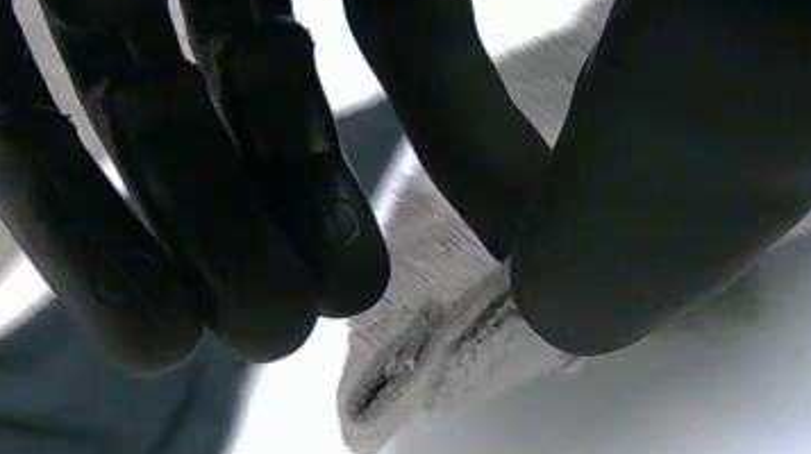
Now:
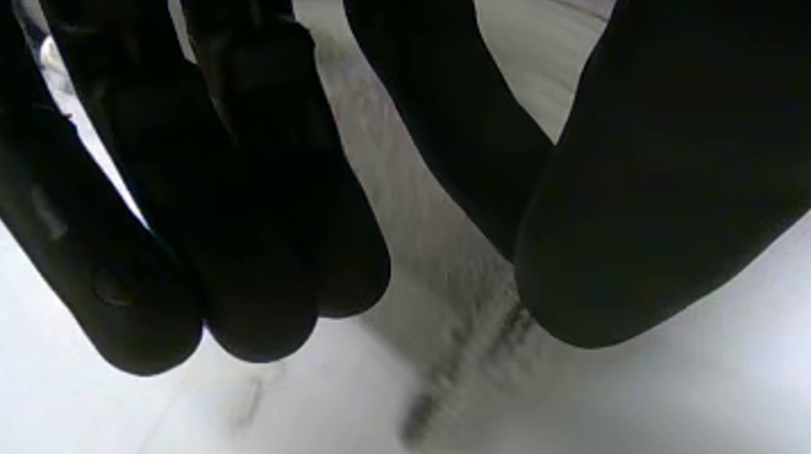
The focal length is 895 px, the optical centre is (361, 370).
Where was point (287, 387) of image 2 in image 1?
out of view
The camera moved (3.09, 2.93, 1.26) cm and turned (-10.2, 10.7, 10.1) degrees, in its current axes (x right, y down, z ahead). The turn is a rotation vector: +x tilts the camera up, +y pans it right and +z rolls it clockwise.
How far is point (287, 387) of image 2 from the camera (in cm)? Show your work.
Same point in image 1: out of view, so can't triangulate
Depth ≈ 26.1 cm
